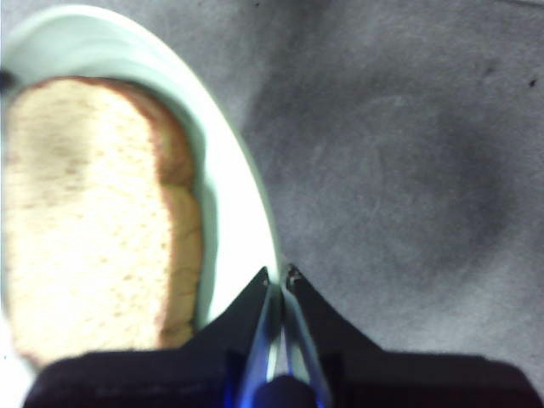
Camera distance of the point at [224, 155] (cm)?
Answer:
roughly 15.3cm
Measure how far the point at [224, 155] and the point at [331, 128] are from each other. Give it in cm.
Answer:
roughly 13.5cm
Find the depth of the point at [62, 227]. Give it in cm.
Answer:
roughly 18.3cm
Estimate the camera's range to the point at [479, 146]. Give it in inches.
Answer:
roughly 9.1in
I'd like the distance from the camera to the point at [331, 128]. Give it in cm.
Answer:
roughly 27.0cm
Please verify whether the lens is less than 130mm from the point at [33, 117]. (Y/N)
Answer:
N
